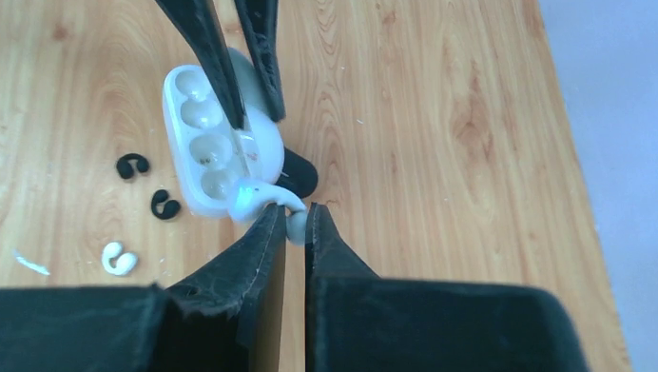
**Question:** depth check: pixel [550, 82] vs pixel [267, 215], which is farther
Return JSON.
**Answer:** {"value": "pixel [550, 82]"}

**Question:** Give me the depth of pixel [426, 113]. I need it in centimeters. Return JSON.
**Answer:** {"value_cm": 47.1}

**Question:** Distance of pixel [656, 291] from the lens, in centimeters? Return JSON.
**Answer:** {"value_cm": 45.2}

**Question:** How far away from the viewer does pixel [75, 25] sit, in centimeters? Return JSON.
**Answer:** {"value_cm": 36.7}

